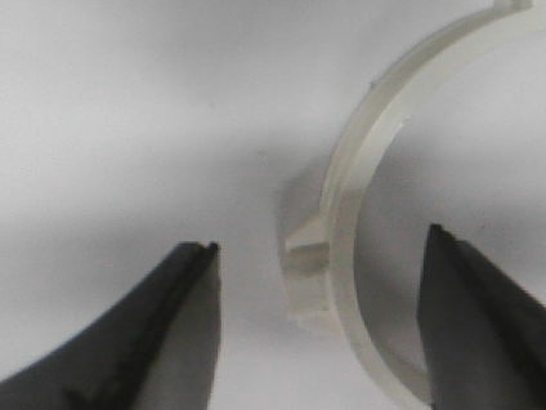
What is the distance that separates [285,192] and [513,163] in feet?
0.216

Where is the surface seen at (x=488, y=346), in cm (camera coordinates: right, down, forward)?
(3.1, 2.0, 9.2)

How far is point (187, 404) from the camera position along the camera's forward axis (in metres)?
0.104

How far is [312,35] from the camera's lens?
0.528 feet

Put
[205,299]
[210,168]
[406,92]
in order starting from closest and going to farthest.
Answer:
[205,299] < [406,92] < [210,168]

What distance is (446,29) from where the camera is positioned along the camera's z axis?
16.0 centimetres

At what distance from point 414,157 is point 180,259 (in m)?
0.084

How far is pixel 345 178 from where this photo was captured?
15.6 centimetres

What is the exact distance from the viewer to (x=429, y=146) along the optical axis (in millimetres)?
173

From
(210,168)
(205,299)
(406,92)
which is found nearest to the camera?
(205,299)

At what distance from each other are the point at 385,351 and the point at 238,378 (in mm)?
43

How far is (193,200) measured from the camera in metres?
0.172

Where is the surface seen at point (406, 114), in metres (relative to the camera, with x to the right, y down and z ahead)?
(0.032, -0.022, 0.151)

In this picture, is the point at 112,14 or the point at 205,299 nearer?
the point at 205,299

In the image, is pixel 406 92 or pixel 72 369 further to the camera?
pixel 406 92

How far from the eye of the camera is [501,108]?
171 mm

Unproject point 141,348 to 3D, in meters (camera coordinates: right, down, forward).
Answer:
(-0.017, 0.018, 0.085)

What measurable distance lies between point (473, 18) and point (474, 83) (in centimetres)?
1.9

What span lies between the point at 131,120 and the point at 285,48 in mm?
44

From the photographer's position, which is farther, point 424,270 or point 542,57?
point 542,57

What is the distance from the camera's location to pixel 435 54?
0.147 meters

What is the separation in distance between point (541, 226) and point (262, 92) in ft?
0.299

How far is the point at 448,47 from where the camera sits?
14.6 cm
